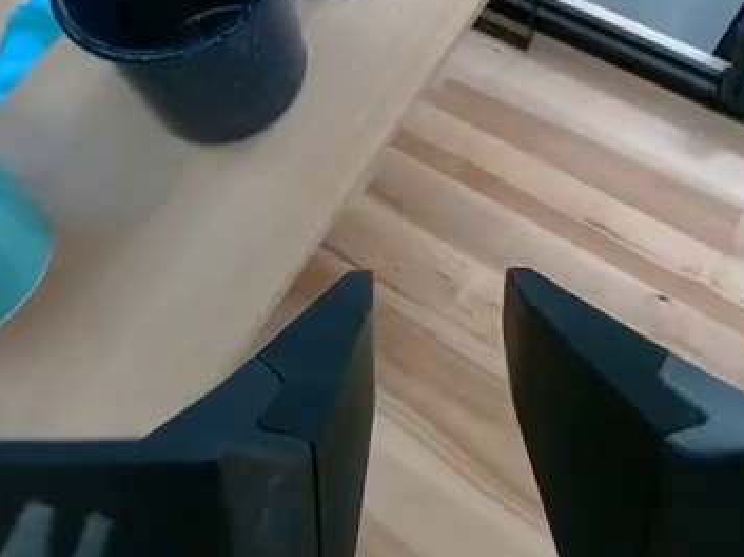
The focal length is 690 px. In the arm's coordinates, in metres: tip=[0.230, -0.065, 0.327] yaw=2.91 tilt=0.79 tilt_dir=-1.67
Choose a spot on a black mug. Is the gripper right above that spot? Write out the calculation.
Black mug: pixel (178, 1)
Spot straight below the gripper: (476, 439)
Gap right in the picture: about -0.138 m
Gap up in the picture: about 0.199 m
Picture right, in the arm's axes = (cos(yaw), sin(yaw)) = (cos(2.91), sin(2.91)) = (-0.973, 0.230)
Picture up, in the arm's axes = (-sin(yaw), cos(yaw)) = (-0.230, -0.973)
Move = gap right * picture right + gap up * picture up = -0.138 * (-0.973, 0.230) + 0.199 * (-0.230, -0.973) = (0.089, -0.225) m
Target = tip + move = (0.230, -0.065) + (0.089, -0.225) = (0.319, -0.290) m
Distance to move = sqrt(0.089^2 + (-0.225)^2) = 0.242 m
Lined up (within 0.02 m)? 0.242 >= 0.02, so no
